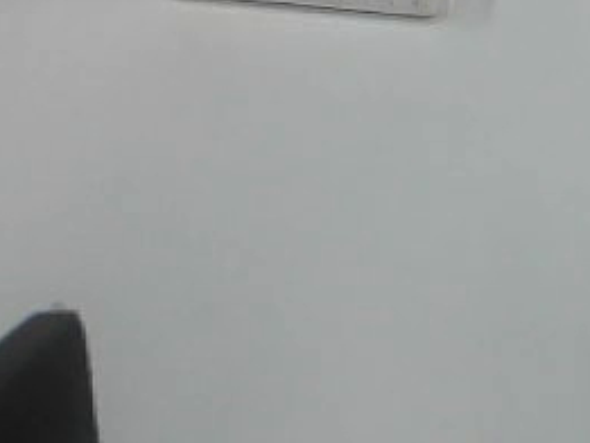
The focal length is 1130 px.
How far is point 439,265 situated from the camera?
39.6cm

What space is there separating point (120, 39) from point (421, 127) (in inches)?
5.01

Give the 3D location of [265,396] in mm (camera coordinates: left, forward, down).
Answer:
(9, 372, 55)

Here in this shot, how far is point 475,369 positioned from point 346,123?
0.361ft

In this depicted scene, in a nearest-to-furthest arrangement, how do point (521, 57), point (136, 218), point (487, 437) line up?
point (487, 437), point (136, 218), point (521, 57)

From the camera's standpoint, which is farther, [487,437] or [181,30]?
[181,30]

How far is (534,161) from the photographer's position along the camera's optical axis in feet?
1.375

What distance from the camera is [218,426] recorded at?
0.368 metres

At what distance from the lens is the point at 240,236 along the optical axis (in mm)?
405

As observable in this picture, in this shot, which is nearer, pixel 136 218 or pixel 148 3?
pixel 136 218

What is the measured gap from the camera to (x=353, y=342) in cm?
38.1

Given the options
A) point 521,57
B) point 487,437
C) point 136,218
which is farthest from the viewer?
point 521,57

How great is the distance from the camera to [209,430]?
0.367 m

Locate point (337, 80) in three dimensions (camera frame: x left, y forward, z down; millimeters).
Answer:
(-17, 443, -55)

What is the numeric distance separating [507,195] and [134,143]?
5.51 inches

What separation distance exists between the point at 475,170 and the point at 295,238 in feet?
0.238

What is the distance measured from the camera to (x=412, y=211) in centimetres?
40.8

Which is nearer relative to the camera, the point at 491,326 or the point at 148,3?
the point at 491,326

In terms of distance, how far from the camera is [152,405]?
0.372 m

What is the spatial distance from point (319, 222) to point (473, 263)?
0.185ft

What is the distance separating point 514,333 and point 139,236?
13.4cm

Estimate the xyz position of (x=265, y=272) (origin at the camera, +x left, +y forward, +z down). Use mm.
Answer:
(10, 397, 17)

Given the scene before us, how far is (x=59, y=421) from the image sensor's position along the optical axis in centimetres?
11.3
